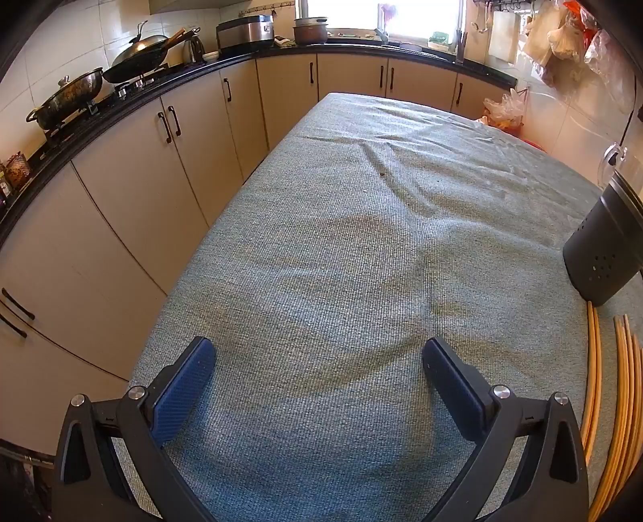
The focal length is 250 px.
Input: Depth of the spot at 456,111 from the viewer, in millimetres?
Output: Roughly 976 millimetres.
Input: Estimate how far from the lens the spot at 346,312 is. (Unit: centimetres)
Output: Roughly 12.2 centimetres.
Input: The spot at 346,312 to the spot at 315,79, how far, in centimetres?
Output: Roughly 139.2 centimetres.
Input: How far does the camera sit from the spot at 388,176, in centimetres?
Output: Roughly 19.4 centimetres.
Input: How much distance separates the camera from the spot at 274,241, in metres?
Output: Roughly 0.150 metres.
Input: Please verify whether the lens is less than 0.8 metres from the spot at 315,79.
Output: No.
